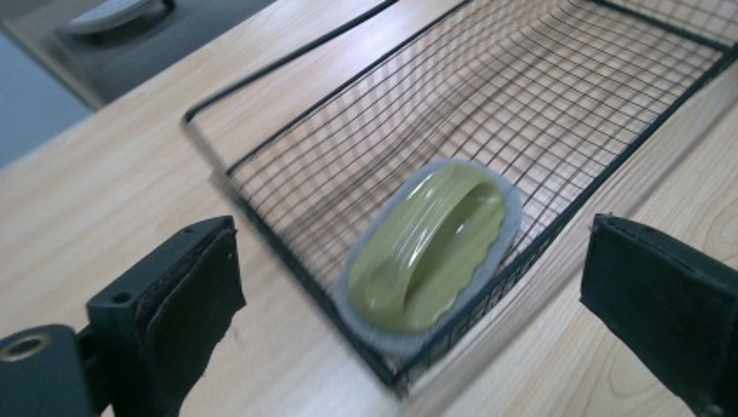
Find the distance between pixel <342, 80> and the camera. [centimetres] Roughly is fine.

Somewhere near 35 centimetres.

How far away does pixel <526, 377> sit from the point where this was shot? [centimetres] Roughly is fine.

It's 21 centimetres away.

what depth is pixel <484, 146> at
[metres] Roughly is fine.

0.29 metres.

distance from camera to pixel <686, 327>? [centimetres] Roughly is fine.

7 centimetres.

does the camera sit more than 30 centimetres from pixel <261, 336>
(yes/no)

no

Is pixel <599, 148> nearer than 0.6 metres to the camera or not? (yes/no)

yes

